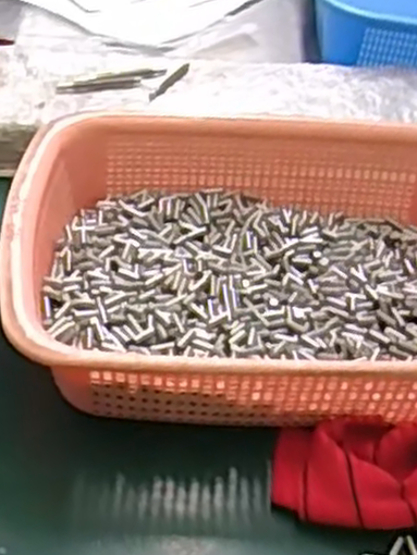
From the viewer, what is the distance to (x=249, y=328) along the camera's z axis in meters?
0.457

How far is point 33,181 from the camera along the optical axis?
0.477 m

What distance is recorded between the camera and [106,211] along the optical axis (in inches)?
20.70

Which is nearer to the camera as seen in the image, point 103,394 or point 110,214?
point 103,394

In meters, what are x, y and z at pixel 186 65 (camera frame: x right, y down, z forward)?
(-0.017, -0.162, 0.645)

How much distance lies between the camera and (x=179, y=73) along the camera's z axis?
25.23 inches

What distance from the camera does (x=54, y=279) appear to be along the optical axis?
1.505 feet

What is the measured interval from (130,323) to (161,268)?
55 millimetres

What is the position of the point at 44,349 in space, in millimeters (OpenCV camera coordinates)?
(-75, 33, 377)

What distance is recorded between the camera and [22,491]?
1.342ft

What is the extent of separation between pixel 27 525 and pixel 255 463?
4.75 inches

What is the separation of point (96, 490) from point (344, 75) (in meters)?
0.406

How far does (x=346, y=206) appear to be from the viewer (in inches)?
22.70

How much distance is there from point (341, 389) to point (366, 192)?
19.8cm

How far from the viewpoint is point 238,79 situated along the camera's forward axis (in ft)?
2.126

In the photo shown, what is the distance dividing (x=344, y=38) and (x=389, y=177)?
7.94 inches

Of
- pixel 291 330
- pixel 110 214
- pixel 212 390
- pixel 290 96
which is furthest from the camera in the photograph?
pixel 290 96

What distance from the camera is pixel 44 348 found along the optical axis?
0.378 m

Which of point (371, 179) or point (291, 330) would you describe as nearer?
point (291, 330)

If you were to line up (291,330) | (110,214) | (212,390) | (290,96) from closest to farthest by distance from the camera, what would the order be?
(212,390) → (291,330) → (110,214) → (290,96)

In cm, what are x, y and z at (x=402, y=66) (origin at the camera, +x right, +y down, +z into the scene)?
(16.1, -17.4, 70.2)

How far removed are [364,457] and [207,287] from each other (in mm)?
131

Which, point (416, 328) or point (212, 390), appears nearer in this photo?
point (212, 390)
